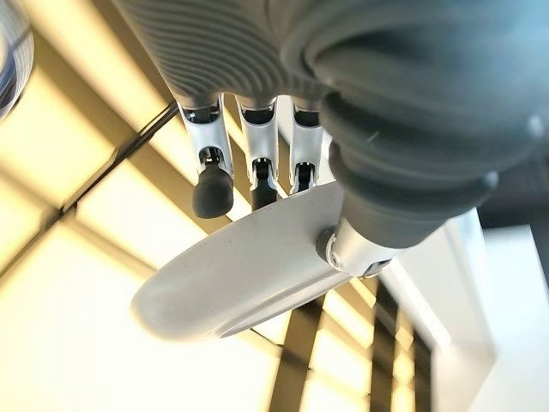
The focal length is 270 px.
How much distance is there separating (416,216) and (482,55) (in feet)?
0.126

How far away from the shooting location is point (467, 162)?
0.058 meters

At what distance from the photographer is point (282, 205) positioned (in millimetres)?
134

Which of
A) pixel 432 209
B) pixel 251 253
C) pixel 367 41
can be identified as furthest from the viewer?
pixel 251 253

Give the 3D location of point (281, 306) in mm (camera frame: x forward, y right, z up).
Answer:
(169, 0, -53)

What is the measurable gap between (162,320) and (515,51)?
0.167 meters

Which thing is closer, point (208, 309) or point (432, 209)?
point (432, 209)

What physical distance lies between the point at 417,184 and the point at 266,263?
0.276ft

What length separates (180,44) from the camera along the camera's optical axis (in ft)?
0.256

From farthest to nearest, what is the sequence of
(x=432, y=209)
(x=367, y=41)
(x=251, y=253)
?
(x=251, y=253), (x=432, y=209), (x=367, y=41)

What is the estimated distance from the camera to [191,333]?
0.150 metres

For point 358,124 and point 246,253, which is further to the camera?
point 246,253

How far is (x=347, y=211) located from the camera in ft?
0.303

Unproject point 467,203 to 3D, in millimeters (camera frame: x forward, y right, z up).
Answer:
(68, 46, 5)

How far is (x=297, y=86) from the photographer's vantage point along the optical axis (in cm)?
8.7

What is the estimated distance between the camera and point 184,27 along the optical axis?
0.238 ft

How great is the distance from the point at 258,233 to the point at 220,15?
3.48 inches

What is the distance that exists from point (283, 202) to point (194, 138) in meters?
0.056

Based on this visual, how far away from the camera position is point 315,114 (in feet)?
0.456

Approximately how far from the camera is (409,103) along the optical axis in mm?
54

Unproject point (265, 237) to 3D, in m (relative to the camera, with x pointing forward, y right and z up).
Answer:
(0.134, -0.008, -0.008)

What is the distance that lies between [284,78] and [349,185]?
0.131 ft
